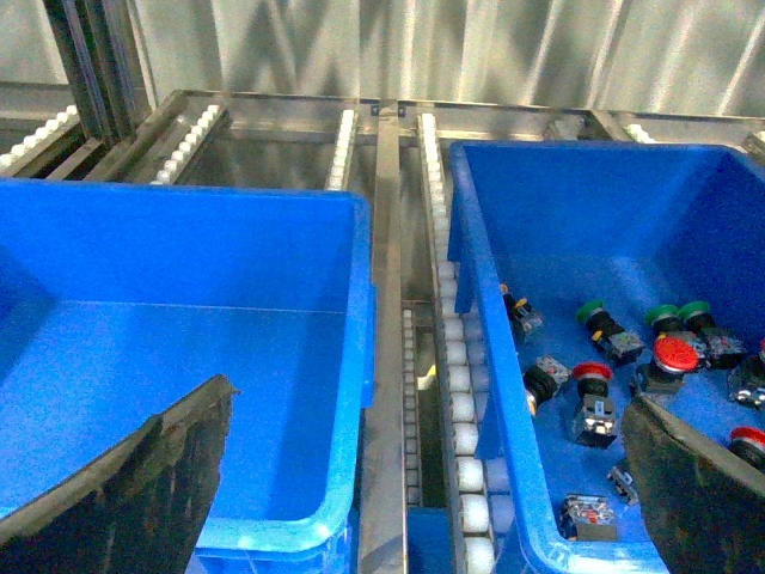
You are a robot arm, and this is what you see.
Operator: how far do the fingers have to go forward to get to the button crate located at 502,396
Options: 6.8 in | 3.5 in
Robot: 6.8 in
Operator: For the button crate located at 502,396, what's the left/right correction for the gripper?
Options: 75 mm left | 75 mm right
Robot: 75 mm right
